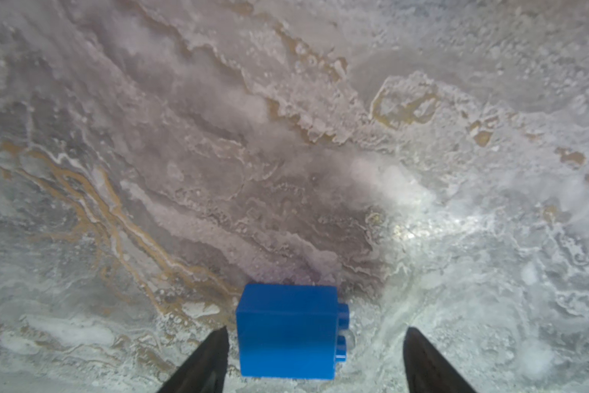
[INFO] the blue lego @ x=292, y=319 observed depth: 9.5 centimetres
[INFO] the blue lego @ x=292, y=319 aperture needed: 3.8 centimetres
